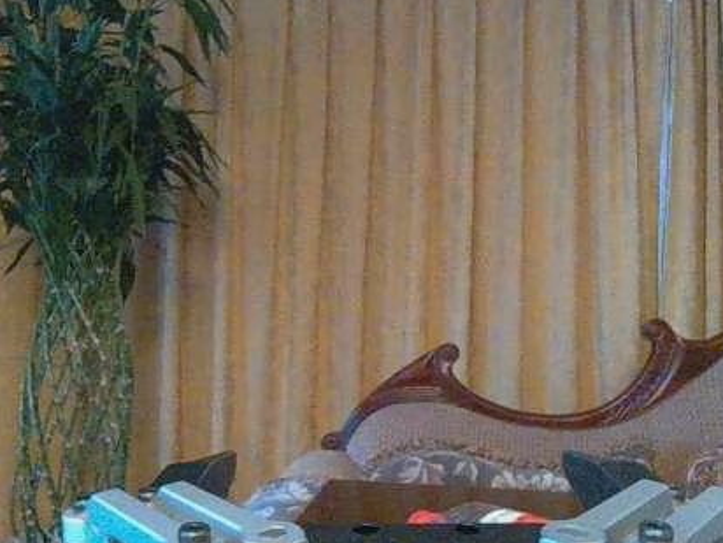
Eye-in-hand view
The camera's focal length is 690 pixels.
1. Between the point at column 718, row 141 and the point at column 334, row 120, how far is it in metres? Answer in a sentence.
It's about 1.32 metres.
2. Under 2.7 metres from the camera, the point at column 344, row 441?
Yep.
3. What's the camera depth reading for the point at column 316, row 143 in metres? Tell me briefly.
About 2.52 metres from the camera.
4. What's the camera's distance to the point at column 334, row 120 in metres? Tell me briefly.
About 2.52 metres from the camera.
